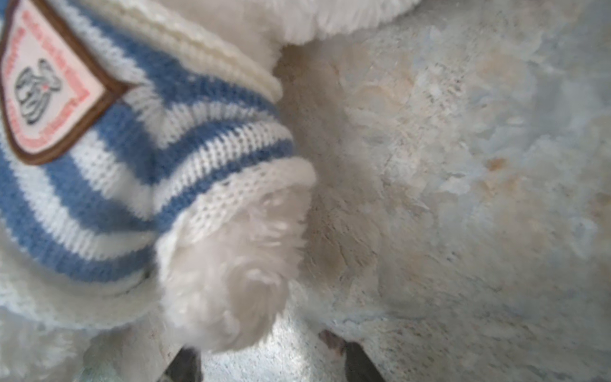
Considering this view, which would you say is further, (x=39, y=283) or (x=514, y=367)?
(x=514, y=367)

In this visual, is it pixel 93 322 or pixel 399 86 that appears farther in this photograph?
pixel 399 86

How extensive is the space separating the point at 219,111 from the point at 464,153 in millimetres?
82

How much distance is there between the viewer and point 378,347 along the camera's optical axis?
0.377 ft

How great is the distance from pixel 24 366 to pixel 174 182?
0.072 meters

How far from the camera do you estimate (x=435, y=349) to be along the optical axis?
0.110m

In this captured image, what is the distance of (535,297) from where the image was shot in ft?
0.338

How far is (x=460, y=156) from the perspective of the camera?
0.112m

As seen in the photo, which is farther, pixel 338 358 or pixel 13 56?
pixel 338 358

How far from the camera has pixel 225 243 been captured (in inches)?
2.72

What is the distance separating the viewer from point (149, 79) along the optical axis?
65 millimetres

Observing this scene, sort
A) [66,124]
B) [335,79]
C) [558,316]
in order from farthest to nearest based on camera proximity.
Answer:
[335,79], [558,316], [66,124]

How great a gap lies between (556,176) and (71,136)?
130 mm

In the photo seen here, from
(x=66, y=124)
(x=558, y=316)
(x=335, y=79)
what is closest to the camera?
(x=66, y=124)

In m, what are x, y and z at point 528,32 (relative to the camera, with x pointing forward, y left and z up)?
(0.109, -0.069, 0.047)

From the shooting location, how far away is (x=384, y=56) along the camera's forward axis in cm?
12.3

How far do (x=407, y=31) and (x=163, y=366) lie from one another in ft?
0.549

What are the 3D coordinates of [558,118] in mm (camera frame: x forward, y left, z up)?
(105, -74, 21)

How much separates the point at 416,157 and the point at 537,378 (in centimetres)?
6.7

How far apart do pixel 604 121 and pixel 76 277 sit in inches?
5.85

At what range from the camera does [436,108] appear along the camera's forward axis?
11.6 centimetres

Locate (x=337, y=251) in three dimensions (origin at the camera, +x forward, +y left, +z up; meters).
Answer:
(0.122, -0.010, -0.021)

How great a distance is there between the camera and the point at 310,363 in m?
0.122
